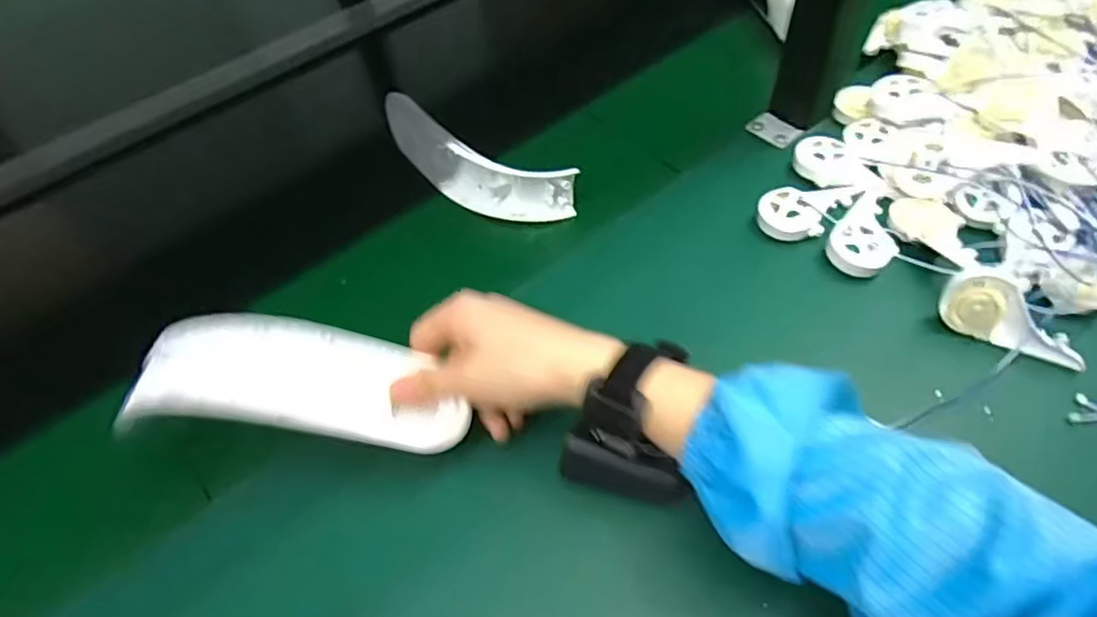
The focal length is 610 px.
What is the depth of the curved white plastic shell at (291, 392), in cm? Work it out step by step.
Edges: (129, 388), (472, 410)
True size ≈ 19.9 cm
Size in the image = √((472 − 129)² + (410 − 388)²) = 344 px
Distance from the camera = focal length × true size / size in the image = 610 × 19.9 / 344 = 35.3 cm
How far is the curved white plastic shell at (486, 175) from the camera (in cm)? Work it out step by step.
Edges: (390, 131), (576, 211)
True size ≈ 17.1 cm
Size in the image = √((576 − 390)² + (211 − 131)²) = 202 px
Distance from the camera = focal length × true size / size in the image = 610 × 17.1 / 202 = 51.6 cm
